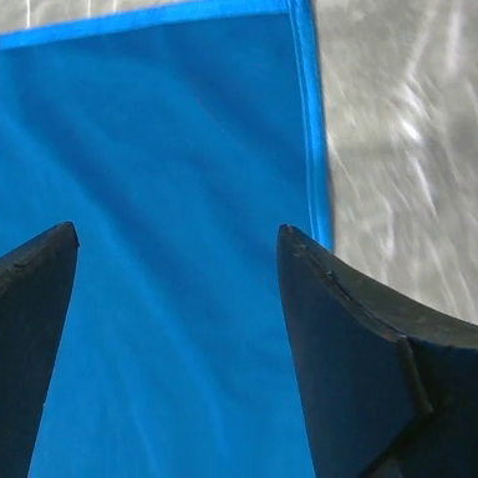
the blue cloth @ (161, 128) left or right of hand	left
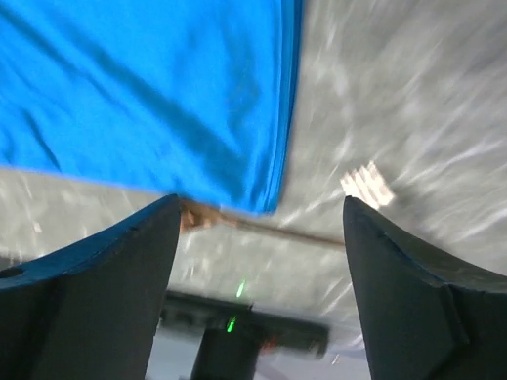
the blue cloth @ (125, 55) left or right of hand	left
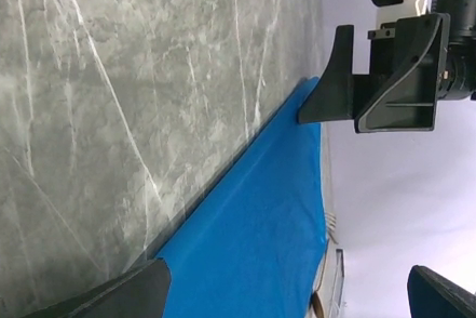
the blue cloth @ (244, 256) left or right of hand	left
